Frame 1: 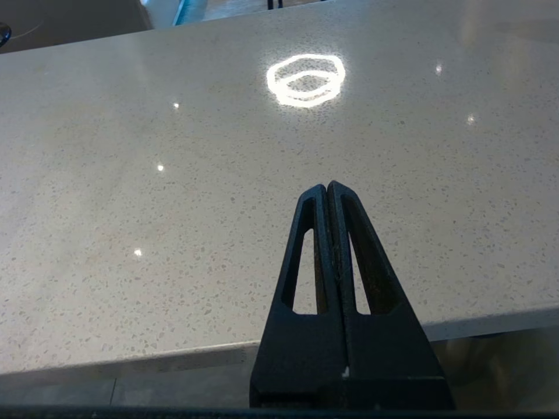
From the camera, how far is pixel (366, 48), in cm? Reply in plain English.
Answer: From the look of it, pixel (366, 48) is 53 centimeters from the camera.
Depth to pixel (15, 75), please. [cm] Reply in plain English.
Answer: The estimated depth of pixel (15, 75) from the camera is 65 centimeters.
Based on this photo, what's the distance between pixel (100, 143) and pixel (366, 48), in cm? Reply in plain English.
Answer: Measured in 3D, the distance from pixel (100, 143) to pixel (366, 48) is 38 centimeters.
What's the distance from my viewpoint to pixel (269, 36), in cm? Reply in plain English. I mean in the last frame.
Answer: Pixel (269, 36) lies at roughly 60 centimeters from the camera.
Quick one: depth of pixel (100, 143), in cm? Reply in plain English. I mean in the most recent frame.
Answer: The distance between the lens and pixel (100, 143) is 47 centimeters.
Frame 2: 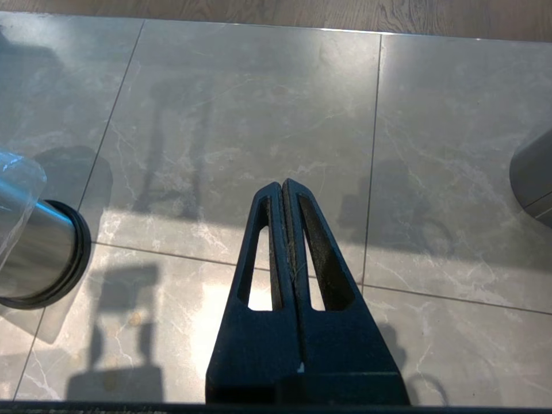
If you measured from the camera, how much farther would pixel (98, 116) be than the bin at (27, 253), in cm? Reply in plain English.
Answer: The distance from the camera to pixel (98, 116) exceeds that to the bin at (27, 253) by 25 centimeters.
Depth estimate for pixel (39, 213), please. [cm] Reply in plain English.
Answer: The camera sees pixel (39, 213) at a depth of 62 centimeters.
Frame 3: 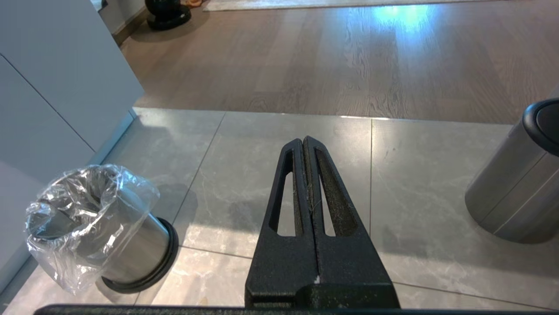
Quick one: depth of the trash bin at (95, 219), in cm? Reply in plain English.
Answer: From where the picture was taken, the trash bin at (95, 219) is about 58 centimeters away.
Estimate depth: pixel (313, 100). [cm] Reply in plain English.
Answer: In this image, the depth of pixel (313, 100) is roughly 117 centimeters.
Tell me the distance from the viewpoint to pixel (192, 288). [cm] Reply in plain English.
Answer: From the viewpoint of this photo, pixel (192, 288) is 75 centimeters away.
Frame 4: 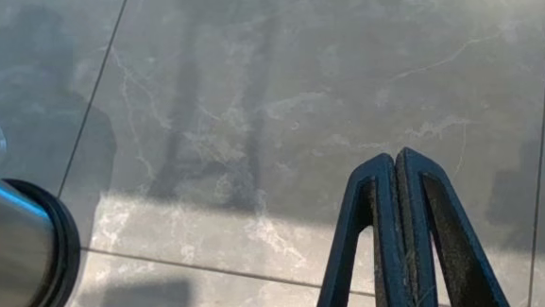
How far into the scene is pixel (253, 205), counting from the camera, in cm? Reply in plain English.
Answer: The estimated depth of pixel (253, 205) from the camera is 76 centimeters.
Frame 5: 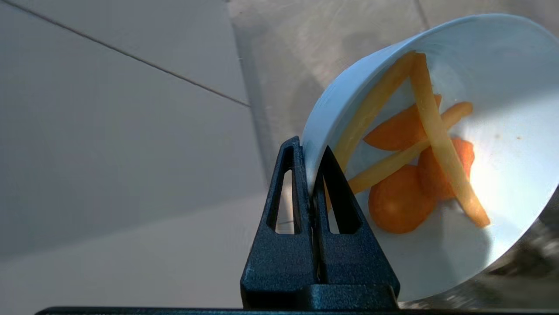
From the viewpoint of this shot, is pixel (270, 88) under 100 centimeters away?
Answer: yes
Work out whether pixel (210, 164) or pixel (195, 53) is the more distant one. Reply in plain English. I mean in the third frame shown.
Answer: Of pixel (210, 164) and pixel (195, 53), the more distant from the viewpoint is pixel (195, 53).
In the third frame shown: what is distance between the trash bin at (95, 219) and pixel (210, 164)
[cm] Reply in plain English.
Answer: The straight-line distance between the trash bin at (95, 219) and pixel (210, 164) is 47 centimeters.
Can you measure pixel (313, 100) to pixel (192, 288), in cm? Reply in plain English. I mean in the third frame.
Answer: The distance of pixel (313, 100) from pixel (192, 288) is about 81 centimeters.
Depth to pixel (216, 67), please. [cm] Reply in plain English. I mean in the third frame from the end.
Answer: Pixel (216, 67) sits 142 centimeters from the camera.
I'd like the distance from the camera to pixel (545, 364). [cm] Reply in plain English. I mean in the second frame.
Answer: Pixel (545, 364) is at a depth of 63 centimeters.
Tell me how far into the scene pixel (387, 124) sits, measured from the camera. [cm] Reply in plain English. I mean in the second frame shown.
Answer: Pixel (387, 124) has a depth from the camera of 80 centimeters.
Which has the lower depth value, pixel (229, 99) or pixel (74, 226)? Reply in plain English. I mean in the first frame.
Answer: Weighing pixel (229, 99) against pixel (74, 226) for camera distance, the nearer is pixel (74, 226).
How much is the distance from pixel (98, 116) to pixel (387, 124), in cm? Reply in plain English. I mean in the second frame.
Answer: The distance separating pixel (98, 116) and pixel (387, 124) is roughly 65 centimeters.
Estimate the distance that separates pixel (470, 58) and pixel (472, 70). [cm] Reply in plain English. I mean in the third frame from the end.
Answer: The distance from pixel (470, 58) to pixel (472, 70) is 9 centimeters.
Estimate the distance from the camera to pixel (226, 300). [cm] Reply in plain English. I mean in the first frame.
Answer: Pixel (226, 300) lies at roughly 30 centimeters from the camera.
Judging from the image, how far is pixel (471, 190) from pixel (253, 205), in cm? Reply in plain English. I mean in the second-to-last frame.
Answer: distance from pixel (471, 190) to pixel (253, 205) is roughly 27 centimeters
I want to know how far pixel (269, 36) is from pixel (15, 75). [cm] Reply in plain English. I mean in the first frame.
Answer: The vector from pixel (269, 36) to pixel (15, 75) has a length of 43 centimeters.
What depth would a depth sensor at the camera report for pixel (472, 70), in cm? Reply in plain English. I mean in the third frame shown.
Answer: Seen from the camera, pixel (472, 70) lies at a depth of 117 centimeters.
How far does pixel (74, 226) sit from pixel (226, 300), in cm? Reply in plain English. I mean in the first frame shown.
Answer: The actual distance between pixel (226, 300) and pixel (74, 226) is close to 19 centimeters.
